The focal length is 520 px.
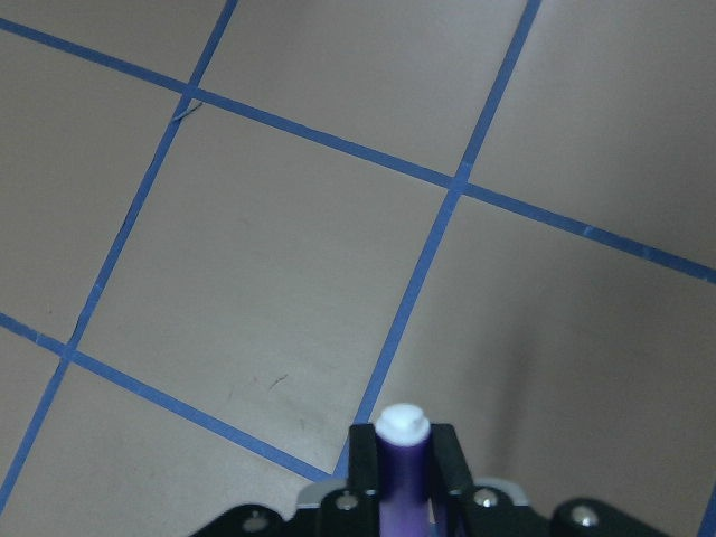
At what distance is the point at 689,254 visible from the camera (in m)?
0.37

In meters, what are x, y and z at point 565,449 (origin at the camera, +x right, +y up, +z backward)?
(0.143, -0.125, -0.362)

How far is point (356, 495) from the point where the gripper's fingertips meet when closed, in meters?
0.05

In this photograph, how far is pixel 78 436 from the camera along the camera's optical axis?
1.357 ft

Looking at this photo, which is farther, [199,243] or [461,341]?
[199,243]

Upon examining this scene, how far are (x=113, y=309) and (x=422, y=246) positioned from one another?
0.26 m

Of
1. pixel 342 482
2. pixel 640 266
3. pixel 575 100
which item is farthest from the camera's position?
pixel 575 100

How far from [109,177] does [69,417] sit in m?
0.20

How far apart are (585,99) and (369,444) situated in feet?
1.15

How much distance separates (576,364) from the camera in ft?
1.21

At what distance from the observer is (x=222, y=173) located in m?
0.43

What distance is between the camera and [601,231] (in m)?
0.38

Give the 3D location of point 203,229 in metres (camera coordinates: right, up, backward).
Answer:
(-0.129, 0.033, -0.424)

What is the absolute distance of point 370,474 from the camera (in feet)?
0.42

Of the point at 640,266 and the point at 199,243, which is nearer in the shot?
the point at 640,266

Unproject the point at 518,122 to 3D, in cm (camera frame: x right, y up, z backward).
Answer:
(12.1, 11.4, -39.9)

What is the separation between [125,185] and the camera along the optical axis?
44.0 centimetres

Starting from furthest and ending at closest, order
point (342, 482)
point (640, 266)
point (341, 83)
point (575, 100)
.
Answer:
1. point (341, 83)
2. point (575, 100)
3. point (640, 266)
4. point (342, 482)

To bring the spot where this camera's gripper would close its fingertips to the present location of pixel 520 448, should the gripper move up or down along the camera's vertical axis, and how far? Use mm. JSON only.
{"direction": "down", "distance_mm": 68}

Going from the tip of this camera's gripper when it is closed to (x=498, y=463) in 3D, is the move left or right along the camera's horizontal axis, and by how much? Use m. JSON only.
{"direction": "right", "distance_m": 0.085}

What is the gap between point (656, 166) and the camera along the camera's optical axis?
380 millimetres

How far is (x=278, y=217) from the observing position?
41.6 cm

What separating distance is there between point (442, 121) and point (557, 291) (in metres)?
0.16

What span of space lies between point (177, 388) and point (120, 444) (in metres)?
0.06

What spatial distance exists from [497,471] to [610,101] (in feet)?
0.94

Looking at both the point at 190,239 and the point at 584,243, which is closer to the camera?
the point at 584,243

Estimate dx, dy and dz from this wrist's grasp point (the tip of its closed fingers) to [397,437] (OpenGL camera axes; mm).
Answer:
(-3, 13, 24)
